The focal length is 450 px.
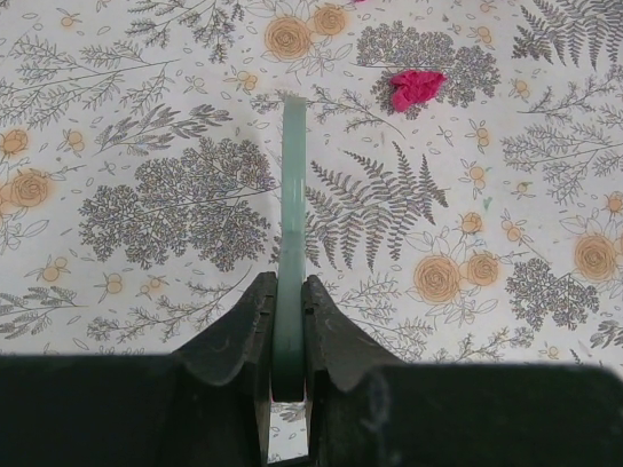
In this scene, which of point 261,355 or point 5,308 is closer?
point 261,355

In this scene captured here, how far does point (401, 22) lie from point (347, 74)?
72 millimetres

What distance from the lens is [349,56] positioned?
15.01 inches

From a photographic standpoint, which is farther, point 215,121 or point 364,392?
point 215,121

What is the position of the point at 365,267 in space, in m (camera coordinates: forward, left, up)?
(0.362, -0.043, -0.027)

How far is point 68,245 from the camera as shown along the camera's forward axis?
1.078ft

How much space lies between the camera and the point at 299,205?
165 mm

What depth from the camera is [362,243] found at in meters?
0.364

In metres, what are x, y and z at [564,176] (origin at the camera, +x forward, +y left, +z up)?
(0.400, -0.223, 0.050)

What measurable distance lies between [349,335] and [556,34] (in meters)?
0.440

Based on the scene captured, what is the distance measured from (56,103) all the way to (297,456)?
33.0cm

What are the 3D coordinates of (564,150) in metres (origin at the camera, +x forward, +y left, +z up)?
(0.403, -0.225, 0.074)

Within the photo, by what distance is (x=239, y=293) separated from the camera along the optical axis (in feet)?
1.130

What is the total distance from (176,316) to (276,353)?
9.53 inches

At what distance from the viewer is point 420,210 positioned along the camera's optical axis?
375 mm

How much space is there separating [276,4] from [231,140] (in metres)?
0.128

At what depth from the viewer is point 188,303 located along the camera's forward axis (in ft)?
1.107

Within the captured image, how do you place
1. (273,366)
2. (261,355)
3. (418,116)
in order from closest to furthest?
(261,355), (273,366), (418,116)

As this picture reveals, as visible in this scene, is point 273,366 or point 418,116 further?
point 418,116

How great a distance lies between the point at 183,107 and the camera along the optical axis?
354 mm

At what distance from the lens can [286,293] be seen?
130 millimetres

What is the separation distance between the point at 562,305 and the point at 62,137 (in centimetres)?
43.1

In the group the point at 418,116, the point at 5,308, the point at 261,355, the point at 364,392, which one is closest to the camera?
the point at 364,392
